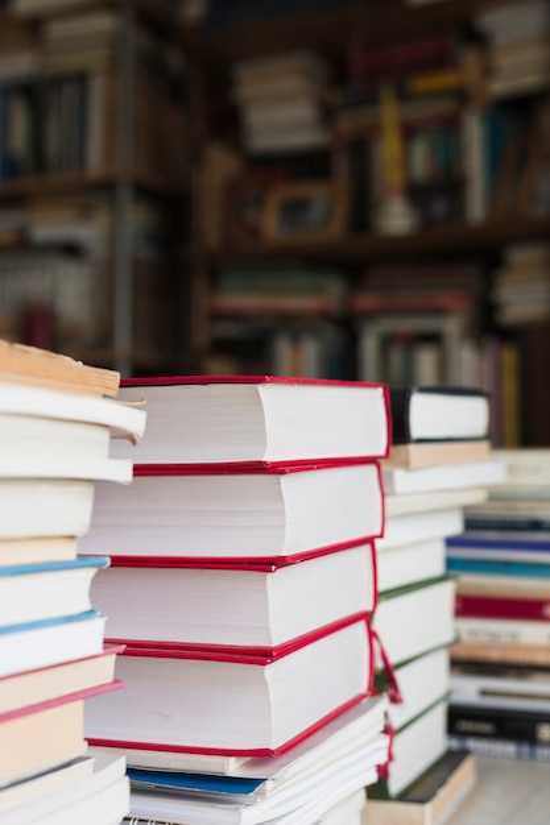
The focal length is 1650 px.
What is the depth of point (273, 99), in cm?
391.0
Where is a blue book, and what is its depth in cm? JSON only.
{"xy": [197, 784], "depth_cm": 114.3}
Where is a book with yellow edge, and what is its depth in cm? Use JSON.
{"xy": [426, 794], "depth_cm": 139.8}
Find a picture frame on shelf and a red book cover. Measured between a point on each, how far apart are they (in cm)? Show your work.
Picture frame on shelf: pixel (305, 211), depth ~ 384.5 cm
Red book cover: pixel (248, 662), depth ~ 113.7 cm
Gap in the image plane ~ 64.9 cm
Depth gap = 384.5 - 113.7 = 270.8 cm
Straight-line distance = sqrt(gap in the image plane**2 + depth gap**2) = sqrt(64.9**2 + 270.8**2) = 278.5 cm
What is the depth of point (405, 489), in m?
1.39
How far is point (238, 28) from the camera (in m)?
3.78
